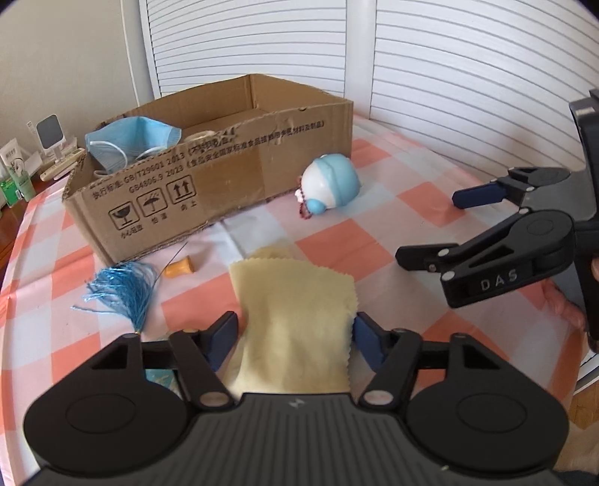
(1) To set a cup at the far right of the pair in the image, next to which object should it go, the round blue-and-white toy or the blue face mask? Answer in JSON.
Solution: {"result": "the round blue-and-white toy"}
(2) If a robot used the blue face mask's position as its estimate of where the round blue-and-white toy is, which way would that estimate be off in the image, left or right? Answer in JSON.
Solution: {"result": "left"}
